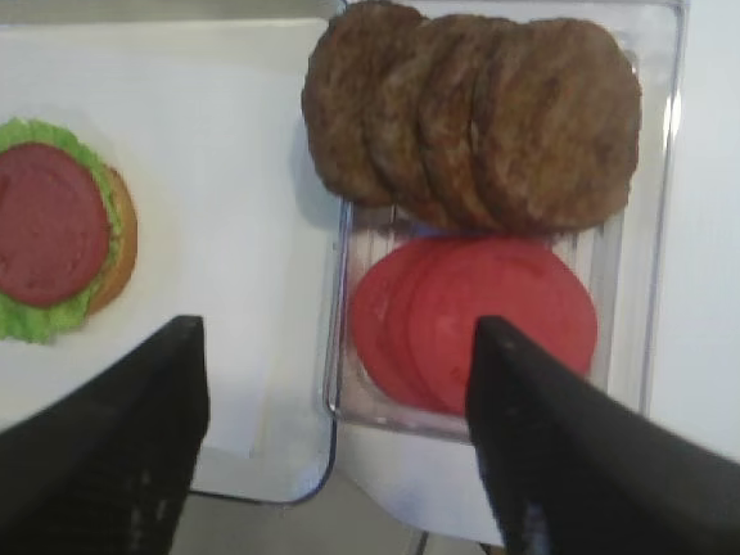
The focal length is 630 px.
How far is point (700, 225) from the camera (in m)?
0.292
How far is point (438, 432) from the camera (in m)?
0.314
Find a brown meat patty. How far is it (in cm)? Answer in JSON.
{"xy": [558, 112], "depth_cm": 26.5}
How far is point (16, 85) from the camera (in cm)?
37.2
